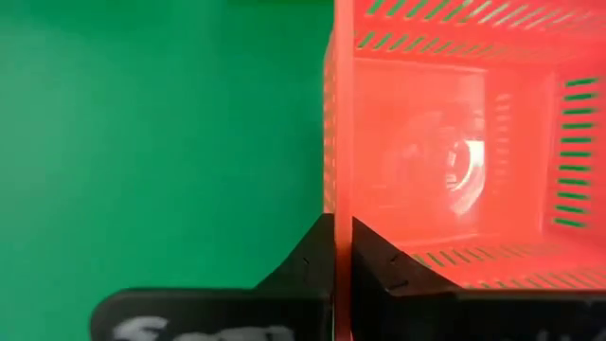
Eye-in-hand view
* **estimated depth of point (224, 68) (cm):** 20.4
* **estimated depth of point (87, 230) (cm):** 18.5
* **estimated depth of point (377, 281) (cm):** 6.3
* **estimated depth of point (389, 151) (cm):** 19.3
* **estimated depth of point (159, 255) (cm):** 18.4
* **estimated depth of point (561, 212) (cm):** 20.8
